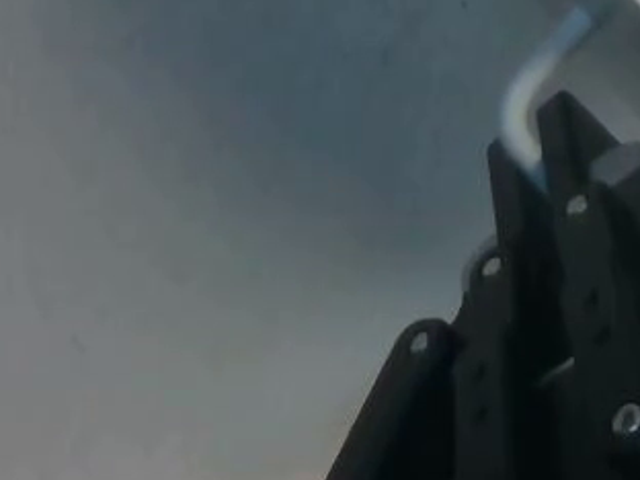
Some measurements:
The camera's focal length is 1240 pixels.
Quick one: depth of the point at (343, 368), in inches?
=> 21.4 in
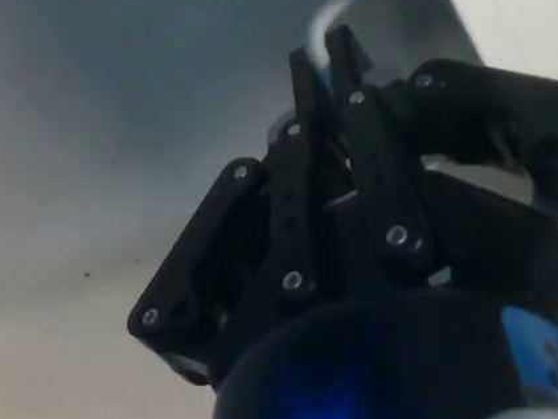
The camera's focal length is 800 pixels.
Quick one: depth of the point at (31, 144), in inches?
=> 19.2 in
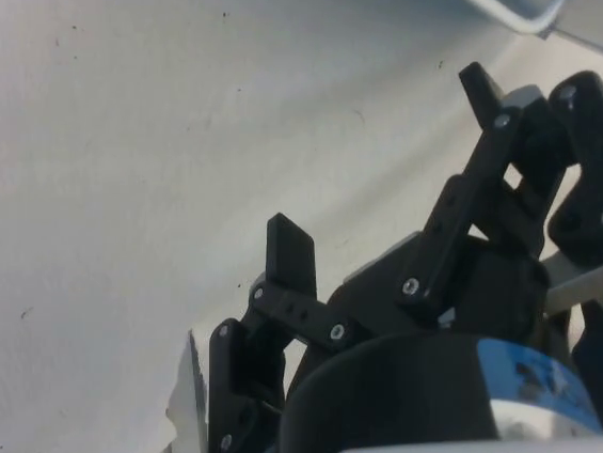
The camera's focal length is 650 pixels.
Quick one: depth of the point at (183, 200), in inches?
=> 22.6 in
